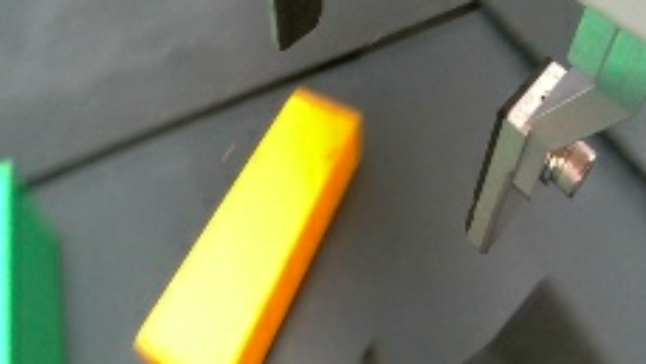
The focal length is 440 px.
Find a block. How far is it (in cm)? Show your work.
Location: (218, 317)
Edge pixels: (208, 224), (302, 271)
Size in the image = sqrt((302 - 208)^2 + (271 - 224)^2) = 105 px
True size: about 5.4 cm
Depth = focal length * true size / size in the image = 440 * 5.4 / 105 = 22.6 cm
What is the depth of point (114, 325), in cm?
24.7
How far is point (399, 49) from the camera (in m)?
0.369
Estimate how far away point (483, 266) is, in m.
0.263
